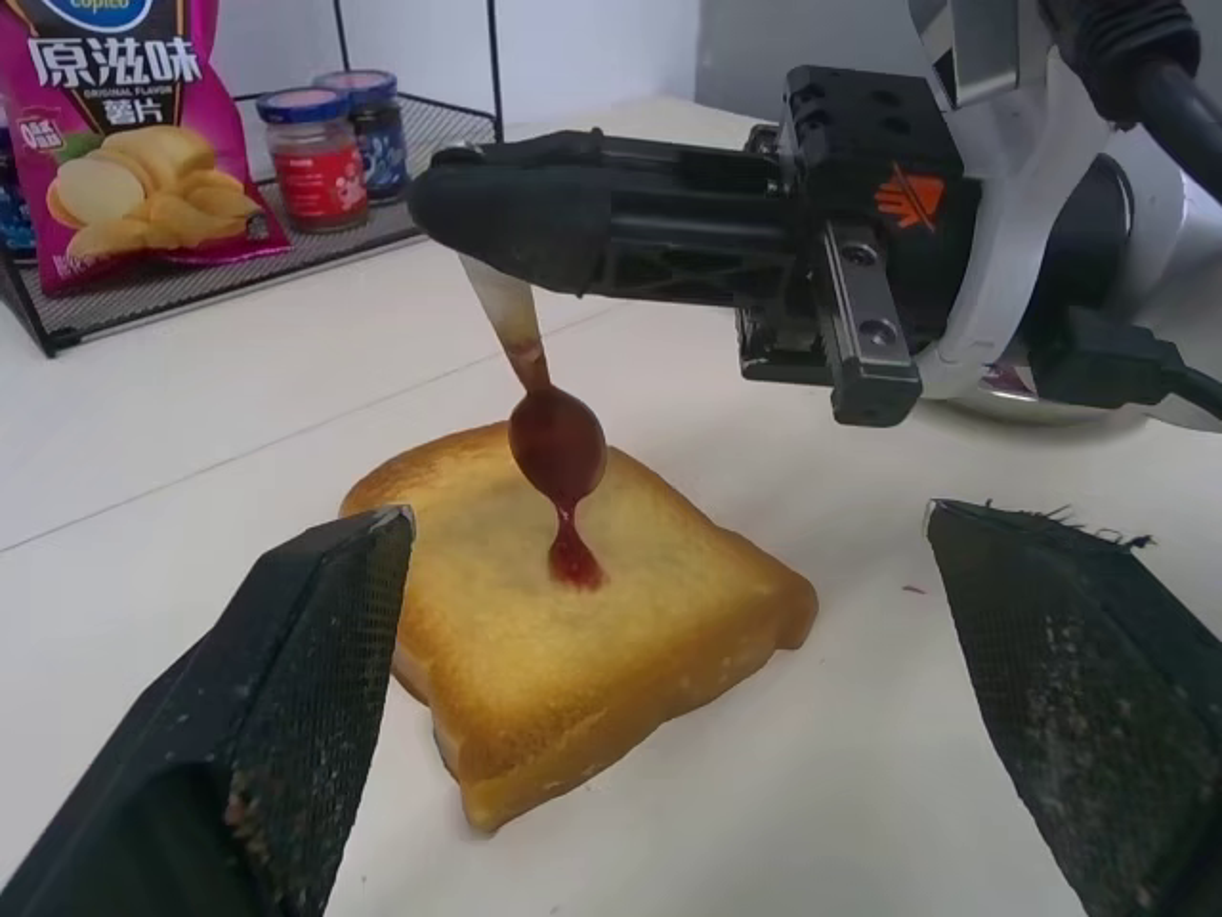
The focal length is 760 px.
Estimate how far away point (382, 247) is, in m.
0.497
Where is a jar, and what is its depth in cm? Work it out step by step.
Location: (312, 138)
Endpoints: (299, 89), (335, 229)
Apparent size = sqrt((335 - 299)^2 + (229 - 89)^2) = 145 px
Physical size ≈ 9.2 cm
Distance = focal length * physical size / apparent size = 760 * 9.2 / 145 = 48.2 cm
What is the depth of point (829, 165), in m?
0.136
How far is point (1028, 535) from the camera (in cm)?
7.9
